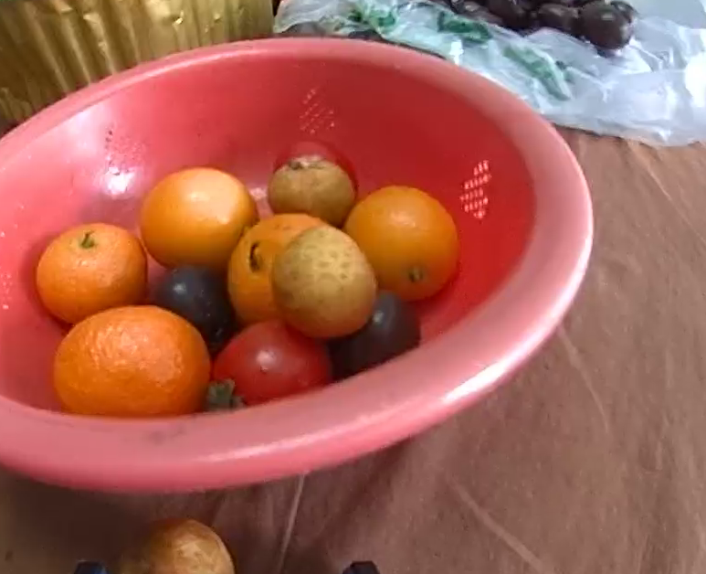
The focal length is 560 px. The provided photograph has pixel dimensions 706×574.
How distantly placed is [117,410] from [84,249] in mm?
70

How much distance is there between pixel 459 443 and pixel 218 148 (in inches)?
5.91

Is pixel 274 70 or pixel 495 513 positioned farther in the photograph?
pixel 274 70

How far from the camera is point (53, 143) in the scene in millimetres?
186

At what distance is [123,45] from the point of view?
0.885ft

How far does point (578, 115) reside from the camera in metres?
0.24

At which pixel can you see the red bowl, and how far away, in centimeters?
(464, 352), 9.4 centimeters

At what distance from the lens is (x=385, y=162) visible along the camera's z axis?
0.21 meters

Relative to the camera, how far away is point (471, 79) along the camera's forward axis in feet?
0.59

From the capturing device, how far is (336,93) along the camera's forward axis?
21.2 cm

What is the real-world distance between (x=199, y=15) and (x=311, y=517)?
27.3 centimetres

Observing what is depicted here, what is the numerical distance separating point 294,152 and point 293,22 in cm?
15.1

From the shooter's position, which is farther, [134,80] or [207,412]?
[134,80]

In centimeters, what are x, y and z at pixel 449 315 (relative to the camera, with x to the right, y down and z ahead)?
(2.8, 0.7, 16.1)

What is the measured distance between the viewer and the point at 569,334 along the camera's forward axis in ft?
0.58

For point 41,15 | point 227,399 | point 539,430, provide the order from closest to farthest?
point 227,399, point 539,430, point 41,15

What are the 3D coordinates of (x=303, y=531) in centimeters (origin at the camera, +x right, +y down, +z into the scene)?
(-1.1, 6.0, 12.8)

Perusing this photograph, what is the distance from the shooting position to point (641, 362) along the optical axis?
0.560ft
